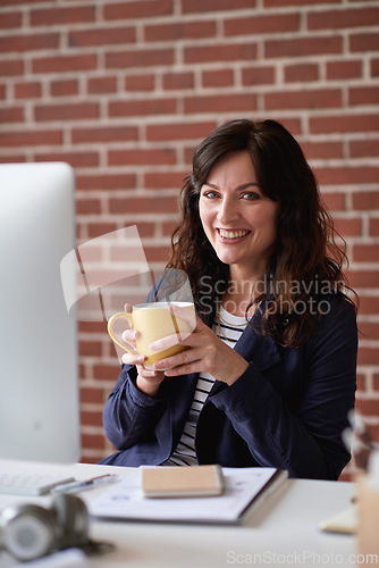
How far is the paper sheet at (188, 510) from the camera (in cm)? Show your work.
Opposite edges: (90, 510), (287, 475)
Actual size across the view ≈ 35.7 cm
Size in the image = √((287 - 90)² + (510 - 475)²) = 200 px
Focal length ≈ 1520 px
Distance from the camera = focal length × actual size / size in the image = 1520 × 35.7 / 200 = 271.3 cm
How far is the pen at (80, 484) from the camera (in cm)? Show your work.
Opposite edges: (51, 492), (118, 477)
Actual size across the view ≈ 13.8 cm
Size in the image = √((118 - 51)² + (492 - 477)²) = 69 px
Distance from the camera = focal length × actual size / size in the image = 1520 × 13.8 / 69 = 304.0 cm
